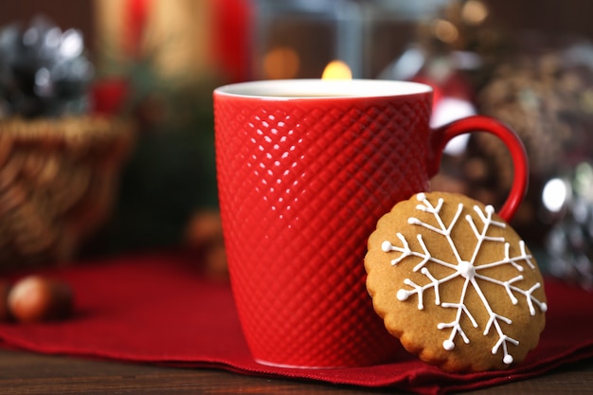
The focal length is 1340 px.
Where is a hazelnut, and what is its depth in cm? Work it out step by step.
Location: (39, 299)
Endpoints: (8, 300), (71, 299)
Span in pixels = √((71 - 8)² + (300 - 299)²) = 63 px
True span ≈ 2.6 cm
Depth = focal length × true span / span in pixels = 1340 × 2.6 / 63 = 55.3 cm
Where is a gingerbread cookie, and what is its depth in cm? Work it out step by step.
Location: (456, 283)
Endpoints: (386, 215), (526, 353)
Span in pixels = √((526 - 386)² + (353 - 215)²) = 197 px
True span ≈ 6.7 cm
Depth = focal length × true span / span in pixels = 1340 × 6.7 / 197 = 45.6 cm
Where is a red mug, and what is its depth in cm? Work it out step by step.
Location: (322, 205)
Endpoints: (268, 364), (365, 82)
Span in pixels = √((365 - 268)² + (364 - 82)²) = 298 px
True span ≈ 10.5 cm
Depth = focal length × true span / span in pixels = 1340 × 10.5 / 298 = 47.2 cm
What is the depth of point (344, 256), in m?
0.469
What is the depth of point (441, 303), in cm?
45.3
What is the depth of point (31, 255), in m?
0.653
